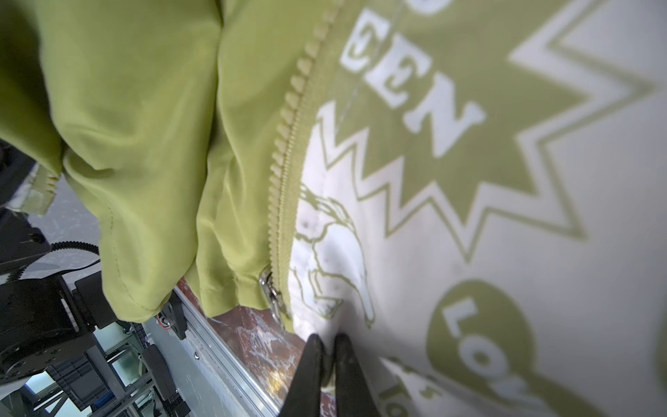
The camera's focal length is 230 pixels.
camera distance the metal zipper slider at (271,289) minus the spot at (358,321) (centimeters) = 3.2
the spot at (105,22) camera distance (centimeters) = 8.6
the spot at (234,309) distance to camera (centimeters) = 17.1
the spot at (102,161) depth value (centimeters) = 11.5
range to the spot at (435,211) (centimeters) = 6.1
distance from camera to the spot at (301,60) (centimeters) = 6.8
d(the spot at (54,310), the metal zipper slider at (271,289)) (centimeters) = 30.0
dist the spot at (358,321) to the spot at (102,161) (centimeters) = 13.9
